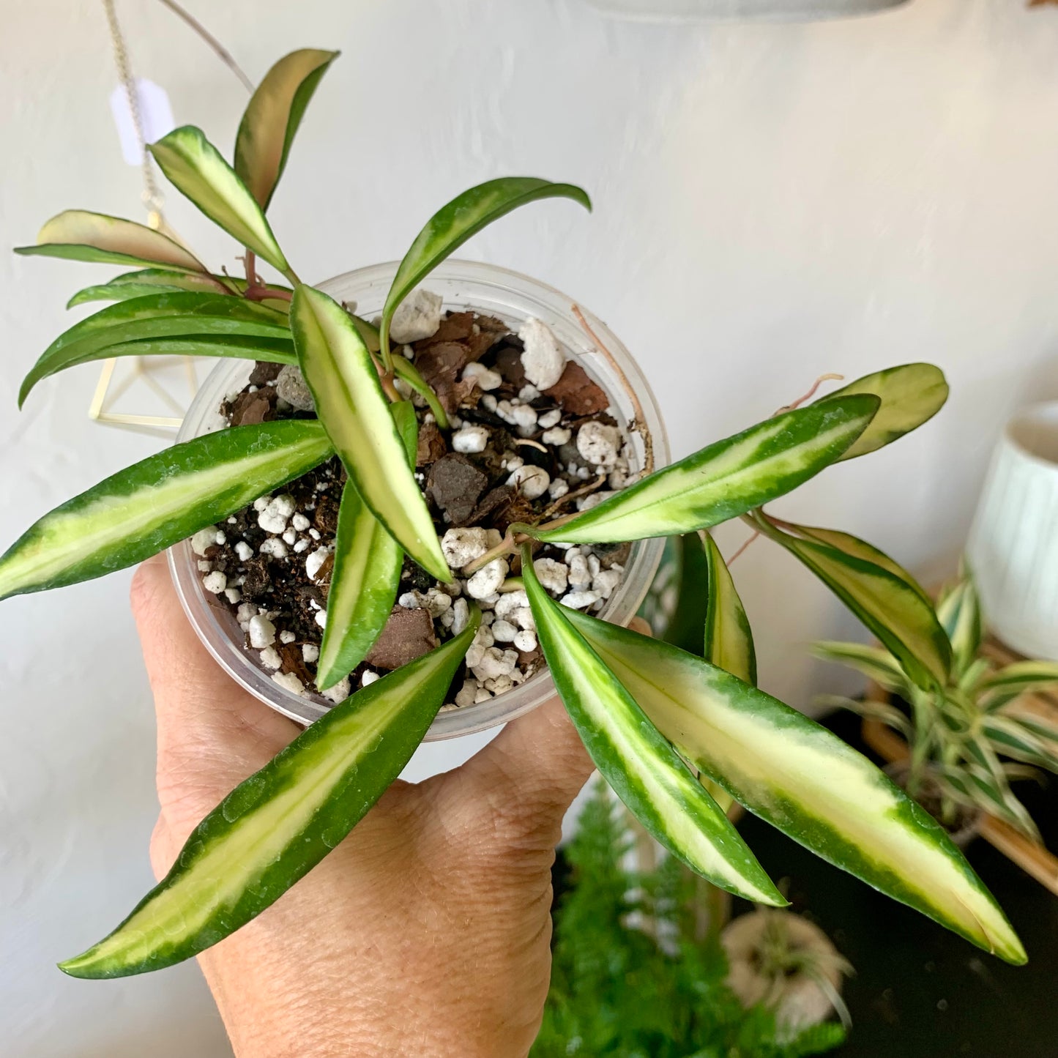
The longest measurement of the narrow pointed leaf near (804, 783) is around 10.5 cm.
